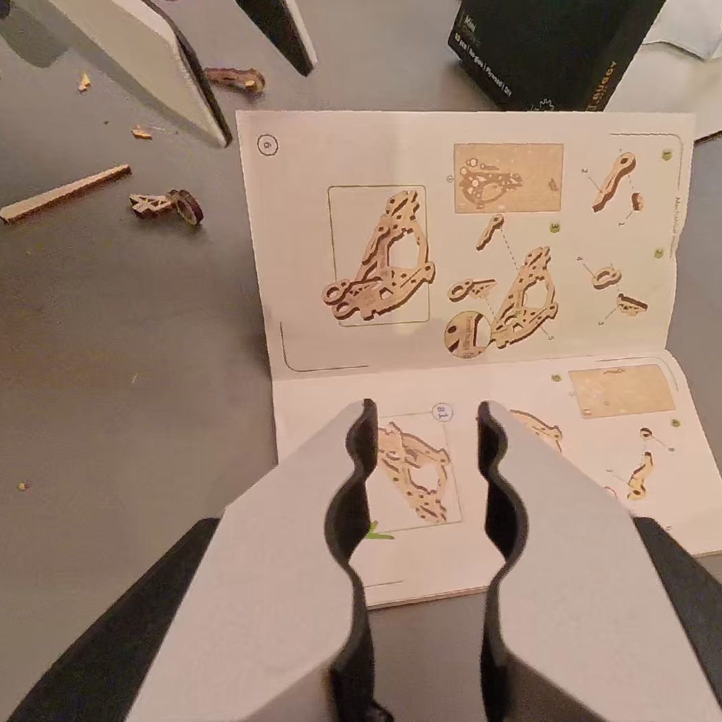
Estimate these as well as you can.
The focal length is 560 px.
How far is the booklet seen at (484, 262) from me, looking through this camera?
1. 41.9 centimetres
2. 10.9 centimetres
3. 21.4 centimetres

3

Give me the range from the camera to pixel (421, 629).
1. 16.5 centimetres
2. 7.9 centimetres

1

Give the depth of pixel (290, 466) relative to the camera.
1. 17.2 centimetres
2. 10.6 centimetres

2

